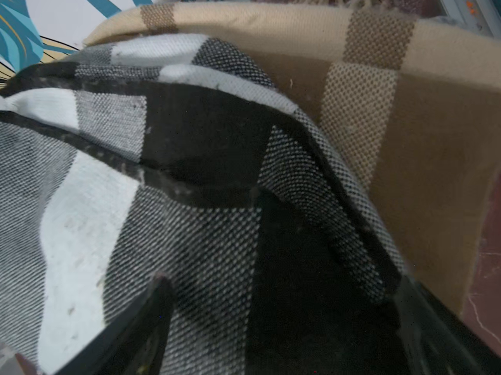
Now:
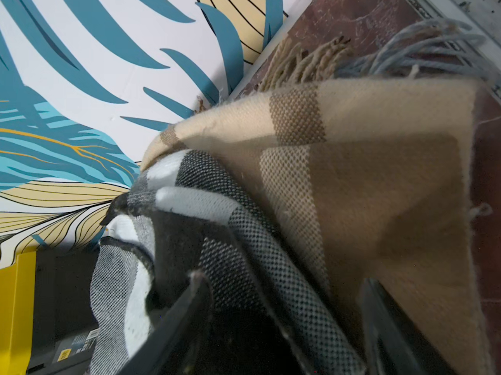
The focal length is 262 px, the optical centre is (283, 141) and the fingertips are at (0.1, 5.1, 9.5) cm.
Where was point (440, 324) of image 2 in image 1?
[450, 242]
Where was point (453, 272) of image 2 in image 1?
[472, 205]
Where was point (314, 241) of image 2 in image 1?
[367, 161]
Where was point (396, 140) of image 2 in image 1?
[483, 89]
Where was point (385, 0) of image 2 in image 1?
out of view
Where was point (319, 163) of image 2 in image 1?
[408, 89]
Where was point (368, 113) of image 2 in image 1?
[464, 60]
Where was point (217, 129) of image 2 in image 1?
[254, 25]
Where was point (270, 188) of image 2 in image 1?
[334, 101]
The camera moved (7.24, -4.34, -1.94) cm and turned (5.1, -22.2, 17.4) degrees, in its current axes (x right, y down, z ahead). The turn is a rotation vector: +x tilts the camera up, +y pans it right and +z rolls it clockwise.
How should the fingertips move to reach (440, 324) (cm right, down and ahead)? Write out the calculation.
Match in image 1: (450, 242)
Lens distortion: small
With the camera's turn undone = (450, 242) rotated by (-5.1, 22.2, -17.4) degrees = (714, 222)
Shift in x = 714 - 440 = 274 px
Pixels from centre = 714 - 283 = 431 px
Depth = (focal length · move right - pixels from centre · move ahead) / shift = (262 · 7.24 - 431 · (-1.94)) / 274 = (1896.88 - (-836.14)) / 274 = 2733.02 / 274 = 10.0 cm
Right of the camera ≈ 6.0 cm
Down from the camera ≈ 6.6 cm
Offset = (right, down, depth) - fingertips = (6.0, 6.6, 10.0) - (0.1, 5.1, 9.5) = (5.9, 1.5, 0.5) cm
If I closed now, would that point be between the fingertips? no
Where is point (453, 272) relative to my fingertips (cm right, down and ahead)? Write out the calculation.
Match in image 1: (472, 205)
Lens distortion: small
With the camera's turn undone = (472, 205) rotated by (-5.1, 22.2, -17.4) degrees = (736, 157)
Shift in x = 736 - 453 = 283 px
Pixels from centre = 736 - 283 = 453 px
Depth = (focal length · move right - pixels from centre · move ahead) / shift = (262 · 7.24 - 453 · (-1.94)) / 283 = (1896.88 - (-878.82)) / 283 = 2775.7 / 283 = 9.8 cm
Right of the camera ≈ 6.4 cm
Down from the camera ≈ 4.6 cm
Offset = (right, down, depth) - fingertips = (6.4, 4.6, 9.8) - (0.1, 5.1, 9.5) = (6.3, -0.5, 0.3) cm
If I closed now, would that point be between the fingertips? no
